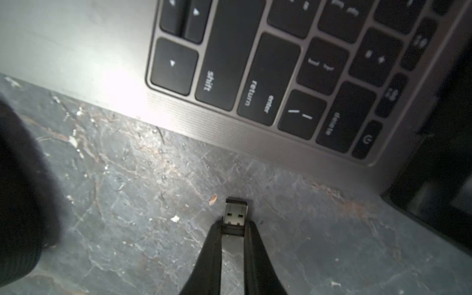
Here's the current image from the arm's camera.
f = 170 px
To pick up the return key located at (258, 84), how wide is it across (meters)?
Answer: 0.017 meters
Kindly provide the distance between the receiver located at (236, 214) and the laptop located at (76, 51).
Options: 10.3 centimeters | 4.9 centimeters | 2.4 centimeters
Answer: 10.3 centimeters
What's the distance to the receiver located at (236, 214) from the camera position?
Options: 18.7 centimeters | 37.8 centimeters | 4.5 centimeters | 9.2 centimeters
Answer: 9.2 centimeters
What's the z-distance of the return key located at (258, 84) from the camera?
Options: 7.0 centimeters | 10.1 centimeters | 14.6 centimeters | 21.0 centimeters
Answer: 7.0 centimeters
